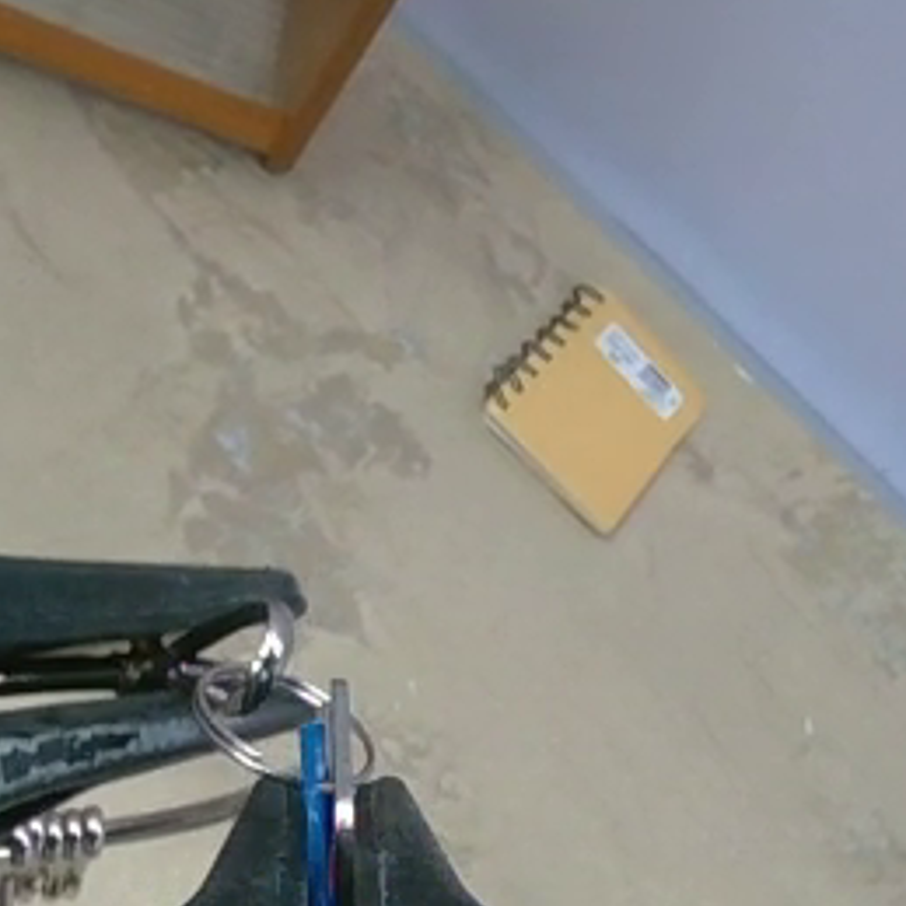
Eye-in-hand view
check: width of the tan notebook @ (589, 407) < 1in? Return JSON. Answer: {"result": false}
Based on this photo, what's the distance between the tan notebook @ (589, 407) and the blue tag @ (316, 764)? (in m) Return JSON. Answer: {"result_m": 0.528}
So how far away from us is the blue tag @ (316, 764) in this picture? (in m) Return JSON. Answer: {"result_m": 0.132}
